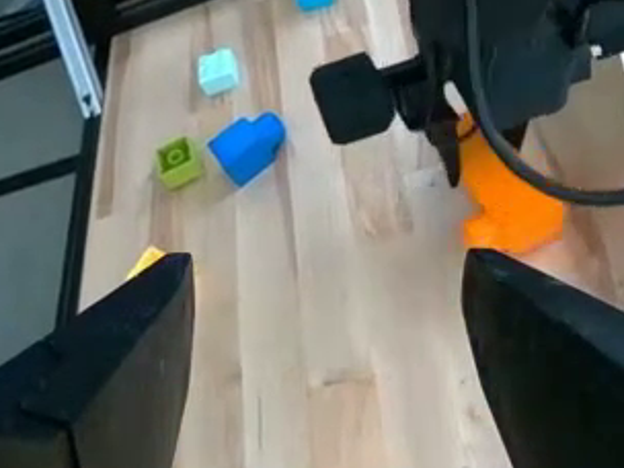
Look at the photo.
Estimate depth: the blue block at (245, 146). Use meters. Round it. That's 0.52 m.
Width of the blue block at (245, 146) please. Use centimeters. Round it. Somewhere near 6 cm.
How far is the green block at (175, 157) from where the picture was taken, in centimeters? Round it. That's 56 cm.
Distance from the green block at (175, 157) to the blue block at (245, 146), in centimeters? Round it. Approximately 7 cm.
